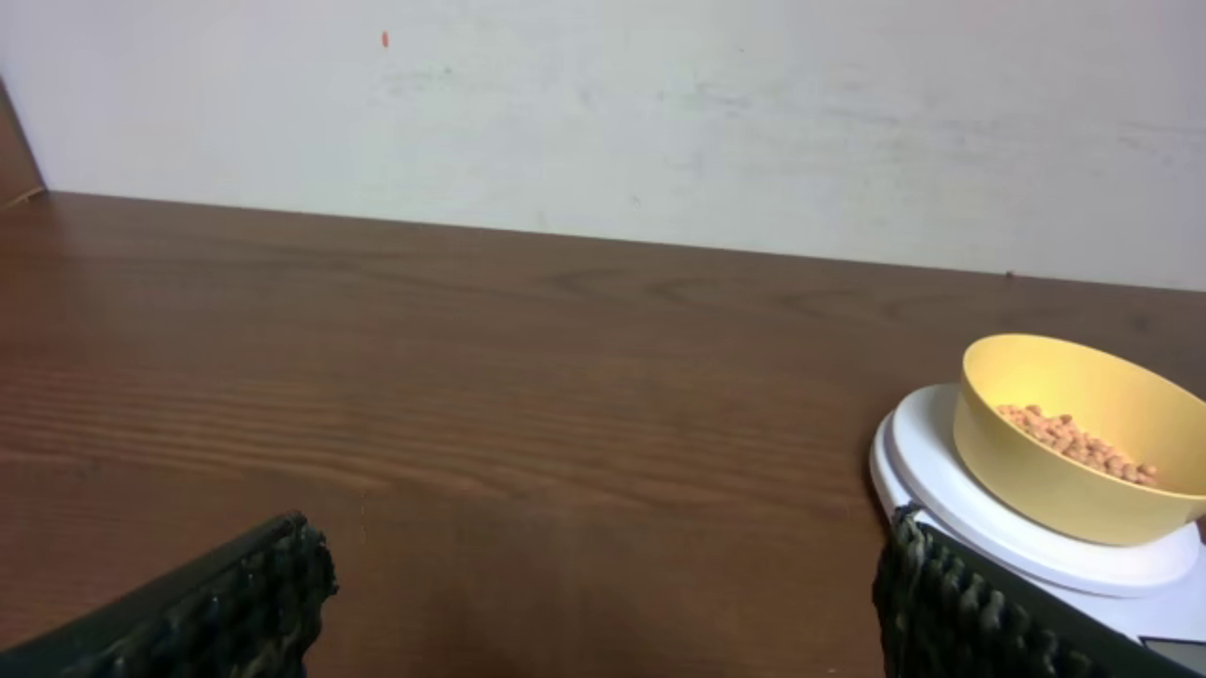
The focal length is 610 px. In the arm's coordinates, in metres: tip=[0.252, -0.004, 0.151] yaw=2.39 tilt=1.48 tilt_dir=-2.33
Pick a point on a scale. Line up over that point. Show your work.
Scale: at (1133, 584)
Spot straight below the gripper: below the image
Gap right in the image ~ 0.234 m
Gap up in the image ~ 0.101 m
Image right, in the arm's axes = (cos(yaw), sin(yaw)) = (cos(2.39), sin(2.39)) = (-0.731, 0.683)
Image up, in the arm's axes = (-sin(yaw), cos(yaw)) = (-0.683, -0.731)
Move = gap right * image right + gap up * image up = 0.234 * (-0.731, 0.683) + 0.101 * (-0.683, -0.731) = (-0.240, 0.086) m
New position = tip + move = (0.252, -0.004) + (-0.240, 0.086) = (0.012, 0.082) m
Distance to move = sqrt((-0.240)**2 + 0.086**2) = 0.255 m
Already lined up (within 0.02 m)? 0.255 >= 0.02, so no
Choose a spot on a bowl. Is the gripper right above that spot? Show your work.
Bowl: at (1127, 405)
Spot straight below the gripper: below the image
Gap right in the image ~ 0.282 m
Gap up in the image ~ 0.190 m
Image right, in the arm's axes = (cos(yaw), sin(yaw)) = (cos(2.39), sin(2.39)) = (-0.731, 0.683)
Image up, in the arm's axes = (-sin(yaw), cos(yaw)) = (-0.683, -0.731)
Move = gap right * image right + gap up * image up = 0.282 * (-0.731, 0.683) + 0.190 * (-0.683, -0.731) = (-0.336, 0.054) m
New position = tip + move = (0.252, -0.004) + (-0.336, 0.054) = (-0.084, 0.050) m
Distance to move = sqrt((-0.336)**2 + 0.054**2) = 0.340 m
Lined up (within 0.02 m)? 0.340 >= 0.02, so no
